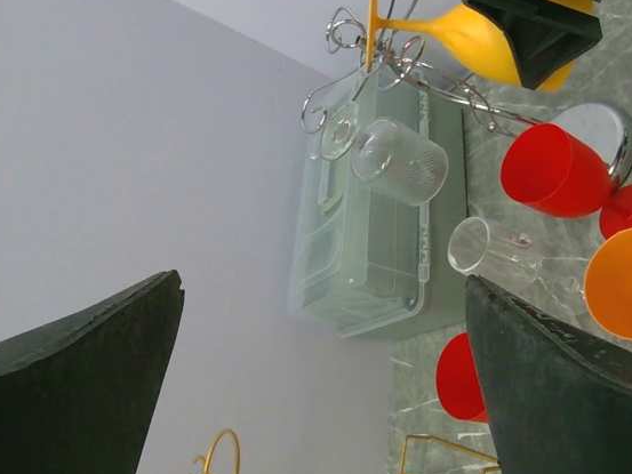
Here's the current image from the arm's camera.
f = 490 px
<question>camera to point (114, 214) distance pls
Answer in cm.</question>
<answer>71.0 cm.</answer>
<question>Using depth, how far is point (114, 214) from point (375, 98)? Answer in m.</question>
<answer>0.419 m.</answer>
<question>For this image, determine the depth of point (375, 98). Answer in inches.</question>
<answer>29.7 in.</answer>
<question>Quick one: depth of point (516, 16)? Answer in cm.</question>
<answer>33.1 cm.</answer>
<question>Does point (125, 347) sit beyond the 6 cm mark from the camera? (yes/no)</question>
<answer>Yes.</answer>
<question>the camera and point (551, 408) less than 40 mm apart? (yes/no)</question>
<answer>No.</answer>
